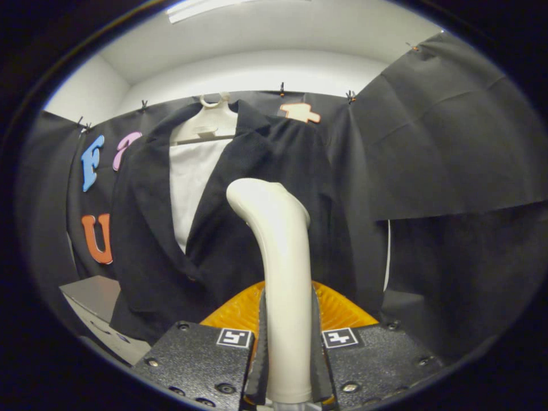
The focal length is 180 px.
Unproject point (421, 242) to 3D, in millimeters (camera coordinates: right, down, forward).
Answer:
(548, 161, 511)

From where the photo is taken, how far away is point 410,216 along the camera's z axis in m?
0.494

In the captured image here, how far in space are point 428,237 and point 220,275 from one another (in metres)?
0.678

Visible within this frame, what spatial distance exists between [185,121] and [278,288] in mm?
360

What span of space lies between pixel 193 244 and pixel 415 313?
0.855m

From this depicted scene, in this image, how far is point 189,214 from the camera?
23.7 centimetres

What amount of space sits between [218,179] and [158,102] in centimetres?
102.7

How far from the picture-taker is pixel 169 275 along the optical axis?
0.208 m

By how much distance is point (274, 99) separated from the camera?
791mm

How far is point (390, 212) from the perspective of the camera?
598 mm

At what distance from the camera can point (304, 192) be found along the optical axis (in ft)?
0.809

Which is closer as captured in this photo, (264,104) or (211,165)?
(211,165)

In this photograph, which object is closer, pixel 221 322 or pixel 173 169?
pixel 221 322

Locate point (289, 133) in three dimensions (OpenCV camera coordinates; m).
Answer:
(0.022, -0.132, 0.274)

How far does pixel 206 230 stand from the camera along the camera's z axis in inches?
8.84

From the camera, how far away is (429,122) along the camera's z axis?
1.156 ft

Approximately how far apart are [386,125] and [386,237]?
0.561m

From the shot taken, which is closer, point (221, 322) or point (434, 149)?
point (221, 322)

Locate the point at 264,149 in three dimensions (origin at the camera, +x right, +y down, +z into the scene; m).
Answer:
(-0.015, -0.090, 0.251)

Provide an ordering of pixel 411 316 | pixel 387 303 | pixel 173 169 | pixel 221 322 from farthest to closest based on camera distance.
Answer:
1. pixel 387 303
2. pixel 411 316
3. pixel 173 169
4. pixel 221 322

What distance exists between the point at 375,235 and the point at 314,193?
63.7cm

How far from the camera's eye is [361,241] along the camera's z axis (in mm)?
732

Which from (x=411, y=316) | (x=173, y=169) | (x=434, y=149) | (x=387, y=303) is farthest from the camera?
(x=387, y=303)
